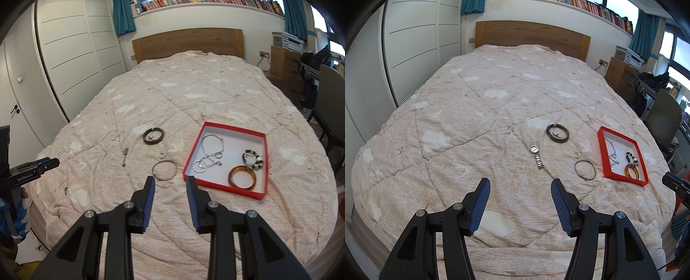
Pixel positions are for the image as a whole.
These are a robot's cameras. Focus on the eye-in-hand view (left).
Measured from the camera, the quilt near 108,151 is 0.442 m away.
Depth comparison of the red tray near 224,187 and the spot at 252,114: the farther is the spot at 252,114.
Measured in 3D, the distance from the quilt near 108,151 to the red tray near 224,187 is 0.394 m.
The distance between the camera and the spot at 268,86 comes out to 0.612 m.
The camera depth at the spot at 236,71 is 0.882 m.
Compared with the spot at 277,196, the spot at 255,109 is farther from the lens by 0.256 m.
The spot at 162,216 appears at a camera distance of 0.252 m.
